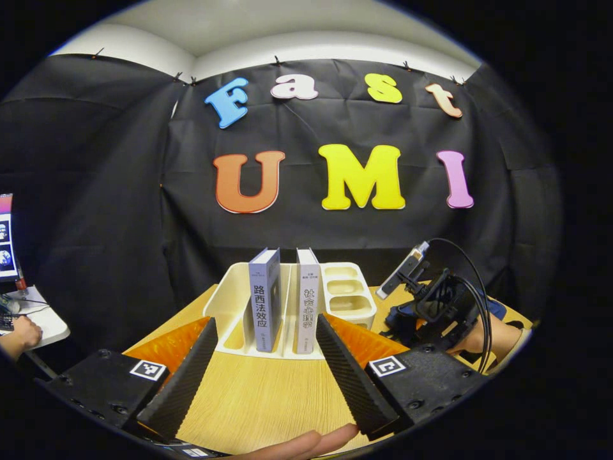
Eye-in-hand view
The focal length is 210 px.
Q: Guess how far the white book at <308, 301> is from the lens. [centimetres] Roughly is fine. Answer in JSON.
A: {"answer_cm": 34}
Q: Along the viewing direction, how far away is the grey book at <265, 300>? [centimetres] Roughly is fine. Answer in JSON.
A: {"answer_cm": 32}
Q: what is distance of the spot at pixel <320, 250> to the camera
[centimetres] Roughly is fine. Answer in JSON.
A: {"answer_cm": 75}
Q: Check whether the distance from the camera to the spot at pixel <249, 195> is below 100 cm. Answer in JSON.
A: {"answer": true}
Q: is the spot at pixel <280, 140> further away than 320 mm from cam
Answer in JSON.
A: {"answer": true}
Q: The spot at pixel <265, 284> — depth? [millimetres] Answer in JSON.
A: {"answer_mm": 313}
